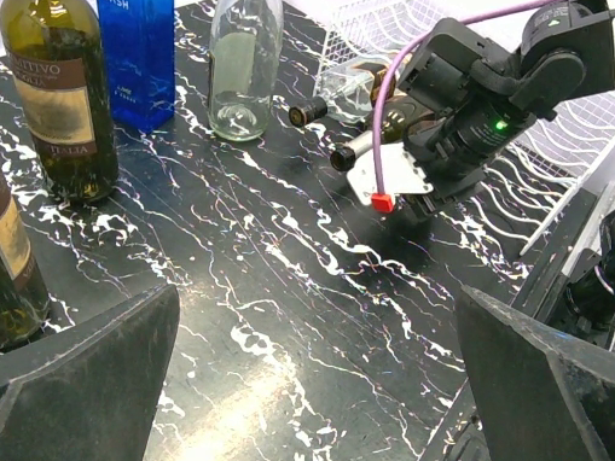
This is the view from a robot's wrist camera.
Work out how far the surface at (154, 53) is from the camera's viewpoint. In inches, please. around 21.1 inches
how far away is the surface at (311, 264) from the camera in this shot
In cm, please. around 51.8 centimetres
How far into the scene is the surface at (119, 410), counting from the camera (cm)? around 10.6 centimetres
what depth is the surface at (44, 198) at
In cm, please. around 50.3 centimetres
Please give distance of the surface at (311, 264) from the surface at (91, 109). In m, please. around 0.262 metres
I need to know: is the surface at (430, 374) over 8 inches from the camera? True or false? true
